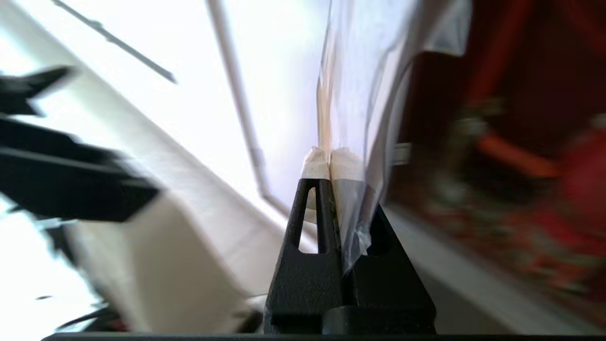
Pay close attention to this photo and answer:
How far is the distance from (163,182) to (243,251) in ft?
2.304

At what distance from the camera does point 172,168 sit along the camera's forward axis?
1.900 meters

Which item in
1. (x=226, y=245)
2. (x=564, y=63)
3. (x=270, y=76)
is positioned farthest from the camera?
(x=226, y=245)

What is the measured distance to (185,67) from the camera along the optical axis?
1.070 m

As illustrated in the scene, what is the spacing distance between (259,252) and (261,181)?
0.391 m

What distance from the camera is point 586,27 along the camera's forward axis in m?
0.287

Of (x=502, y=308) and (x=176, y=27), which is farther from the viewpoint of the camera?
(x=176, y=27)

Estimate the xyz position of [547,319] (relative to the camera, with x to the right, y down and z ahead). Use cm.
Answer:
(27.8, 17.0, 34.9)

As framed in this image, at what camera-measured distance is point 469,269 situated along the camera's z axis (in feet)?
1.297

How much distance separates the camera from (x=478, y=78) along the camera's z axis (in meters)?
0.327

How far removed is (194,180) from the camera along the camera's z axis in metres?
1.821

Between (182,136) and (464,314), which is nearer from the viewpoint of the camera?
(464,314)

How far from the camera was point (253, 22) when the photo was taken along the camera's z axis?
72.3 cm

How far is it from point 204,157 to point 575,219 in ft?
5.123

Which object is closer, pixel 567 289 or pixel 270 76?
pixel 567 289

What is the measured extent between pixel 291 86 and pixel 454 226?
20.18 inches

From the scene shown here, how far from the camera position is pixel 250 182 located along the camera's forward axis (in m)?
1.341

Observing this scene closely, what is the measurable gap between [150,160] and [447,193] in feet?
6.373

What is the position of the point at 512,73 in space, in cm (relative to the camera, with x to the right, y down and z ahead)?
(21.8, -10.3, 32.0)

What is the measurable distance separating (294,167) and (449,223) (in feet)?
2.099

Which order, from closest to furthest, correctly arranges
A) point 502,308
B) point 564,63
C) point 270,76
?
1. point 564,63
2. point 502,308
3. point 270,76

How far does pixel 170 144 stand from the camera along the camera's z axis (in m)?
2.017

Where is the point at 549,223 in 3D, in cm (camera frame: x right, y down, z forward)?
(26.4, 5.6, 32.9)
